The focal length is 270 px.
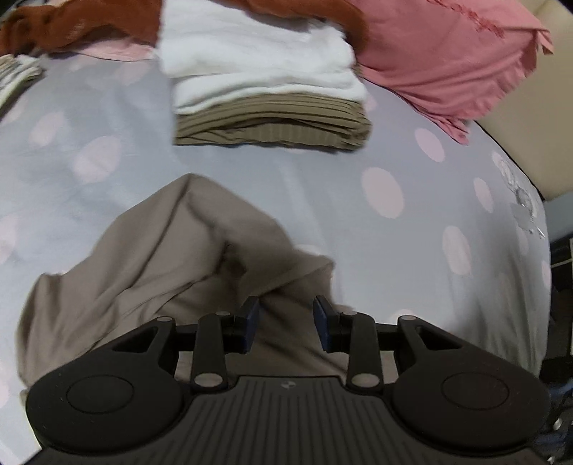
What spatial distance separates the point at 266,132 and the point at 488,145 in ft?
1.891

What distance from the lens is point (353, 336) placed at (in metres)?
0.083

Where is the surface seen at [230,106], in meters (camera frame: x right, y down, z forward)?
(-0.068, -0.151, 0.274)

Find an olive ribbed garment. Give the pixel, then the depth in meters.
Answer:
[271,121], 0.287 meters

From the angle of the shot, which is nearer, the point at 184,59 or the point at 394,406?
the point at 394,406

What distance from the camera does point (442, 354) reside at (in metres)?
0.064

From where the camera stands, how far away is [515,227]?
1.399ft

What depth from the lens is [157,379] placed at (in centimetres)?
5.5

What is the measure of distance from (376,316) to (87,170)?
0.394m

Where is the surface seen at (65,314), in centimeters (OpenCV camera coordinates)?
(-22.8, 7.8, 19.2)

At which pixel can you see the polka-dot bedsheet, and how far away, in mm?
[412,221], 345 mm

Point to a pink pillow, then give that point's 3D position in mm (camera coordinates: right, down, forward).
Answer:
(447, 60), at (267, -301, 318)

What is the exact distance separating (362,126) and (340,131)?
38 millimetres

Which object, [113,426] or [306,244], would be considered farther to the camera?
[306,244]

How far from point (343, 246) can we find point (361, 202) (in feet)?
0.225

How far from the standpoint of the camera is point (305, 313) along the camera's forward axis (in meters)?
0.237

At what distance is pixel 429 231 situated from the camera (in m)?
0.347

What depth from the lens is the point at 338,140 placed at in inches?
12.27

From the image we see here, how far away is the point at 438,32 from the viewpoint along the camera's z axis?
0.289 m

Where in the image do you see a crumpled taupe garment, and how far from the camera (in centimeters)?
[171,260], 23.8 centimeters

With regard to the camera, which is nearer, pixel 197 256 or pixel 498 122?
pixel 197 256
